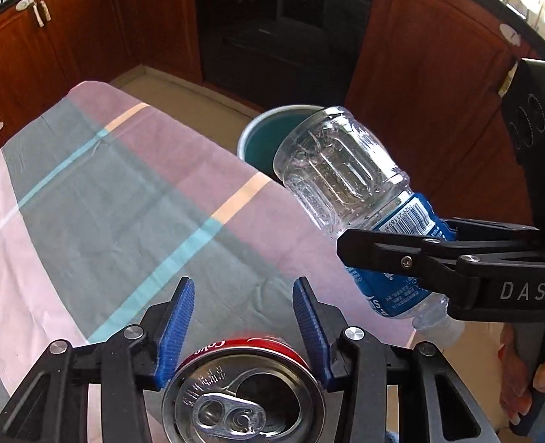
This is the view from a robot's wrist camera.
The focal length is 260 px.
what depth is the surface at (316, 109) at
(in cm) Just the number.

40.1

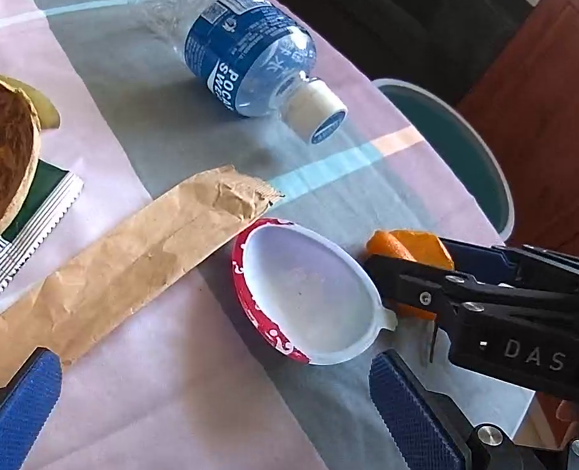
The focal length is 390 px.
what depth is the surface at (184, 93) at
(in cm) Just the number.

21.2

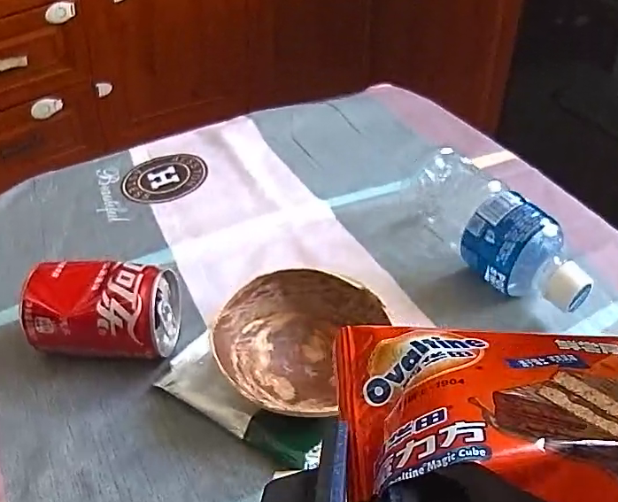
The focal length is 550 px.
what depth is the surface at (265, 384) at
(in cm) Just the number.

30.5

